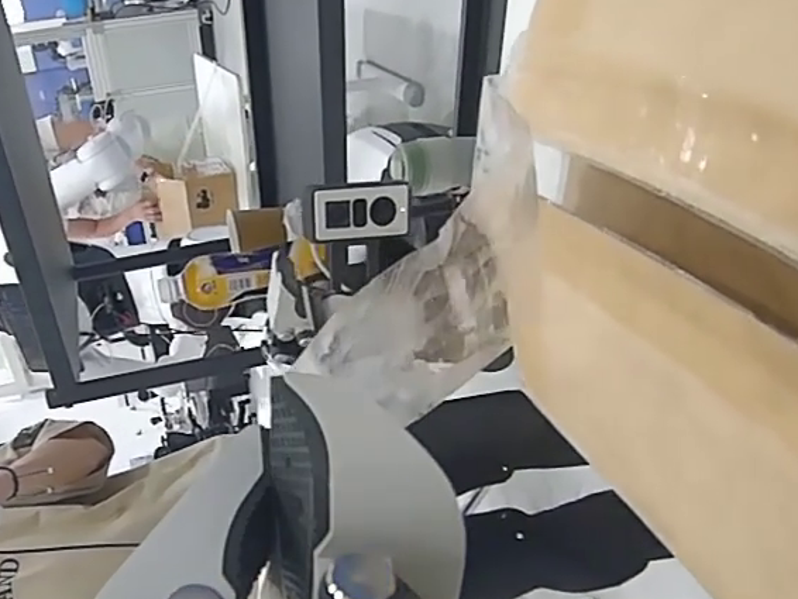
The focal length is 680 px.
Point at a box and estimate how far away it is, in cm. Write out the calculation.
Pixel: (196, 198)
Opposite edges: (159, 204), (236, 191)
Apparent size = √((236 - 159)² + (204 - 191)²) = 78 px
Physical size ≈ 20.4 cm
Depth = focal length × physical size / apparent size = 680 × 20.4 / 78 = 177.8 cm
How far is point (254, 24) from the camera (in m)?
0.87
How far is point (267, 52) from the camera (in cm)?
88.5
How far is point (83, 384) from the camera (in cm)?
76.0
